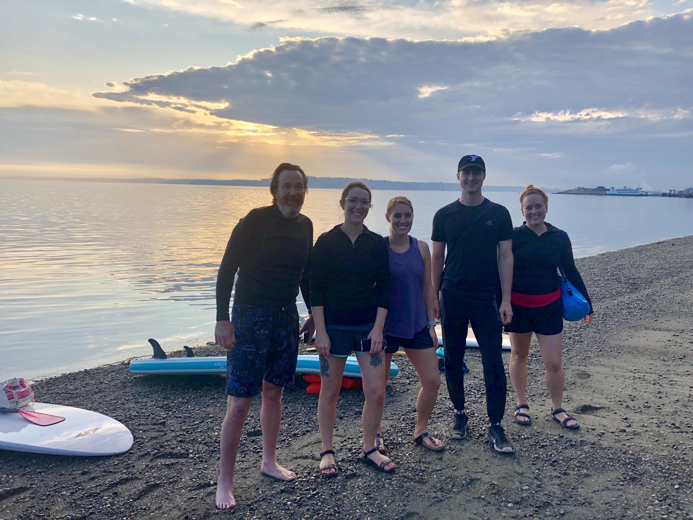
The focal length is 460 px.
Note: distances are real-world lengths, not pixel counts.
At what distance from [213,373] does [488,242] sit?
151 inches

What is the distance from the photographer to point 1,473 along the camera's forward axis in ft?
12.4

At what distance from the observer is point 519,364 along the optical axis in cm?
418

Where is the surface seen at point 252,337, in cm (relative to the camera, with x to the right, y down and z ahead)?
(-63, 52, 308)

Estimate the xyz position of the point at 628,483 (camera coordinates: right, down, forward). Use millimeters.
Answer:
(1969, 1564, 3195)

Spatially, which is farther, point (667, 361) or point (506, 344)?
point (506, 344)

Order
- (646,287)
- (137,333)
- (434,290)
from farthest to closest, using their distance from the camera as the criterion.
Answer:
(646,287), (137,333), (434,290)

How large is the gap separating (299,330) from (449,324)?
121cm

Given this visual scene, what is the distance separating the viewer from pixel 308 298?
3.37 meters

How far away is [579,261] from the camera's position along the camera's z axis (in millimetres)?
19156

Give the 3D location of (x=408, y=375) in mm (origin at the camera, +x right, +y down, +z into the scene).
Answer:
(791, 1472, 5824)

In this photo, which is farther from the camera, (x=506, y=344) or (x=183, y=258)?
(x=183, y=258)

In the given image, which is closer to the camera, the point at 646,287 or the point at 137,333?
the point at 137,333

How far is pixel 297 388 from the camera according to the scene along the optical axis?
18.1 feet

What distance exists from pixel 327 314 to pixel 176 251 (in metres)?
19.6

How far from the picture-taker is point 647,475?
3.29 metres

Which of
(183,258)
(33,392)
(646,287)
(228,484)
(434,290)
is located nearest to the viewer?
(228,484)

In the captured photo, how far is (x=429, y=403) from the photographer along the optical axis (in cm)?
367

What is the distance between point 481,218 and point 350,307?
1.29 metres

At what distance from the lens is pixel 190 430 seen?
14.6ft

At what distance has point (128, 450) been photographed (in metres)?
4.08

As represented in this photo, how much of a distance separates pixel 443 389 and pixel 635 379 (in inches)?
87.8

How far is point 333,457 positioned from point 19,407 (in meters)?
3.47
